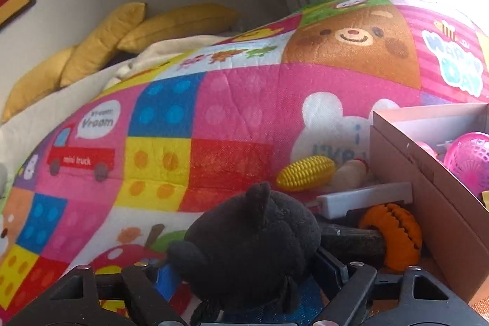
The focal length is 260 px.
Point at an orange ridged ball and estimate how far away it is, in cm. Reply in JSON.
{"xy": [397, 233], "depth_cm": 15.9}
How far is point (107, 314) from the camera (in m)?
0.060
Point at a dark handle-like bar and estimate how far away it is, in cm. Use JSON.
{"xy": [349, 240], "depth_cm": 16.9}
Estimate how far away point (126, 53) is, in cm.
77.6
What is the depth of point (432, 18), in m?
0.293
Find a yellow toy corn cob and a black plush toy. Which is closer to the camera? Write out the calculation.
Yellow toy corn cob: pixel (305, 170), depth ≈ 25.9 cm
Black plush toy: pixel (251, 247), depth ≈ 12.2 cm
Compare the depths: 12.2 < 25.9
Closer: black plush toy
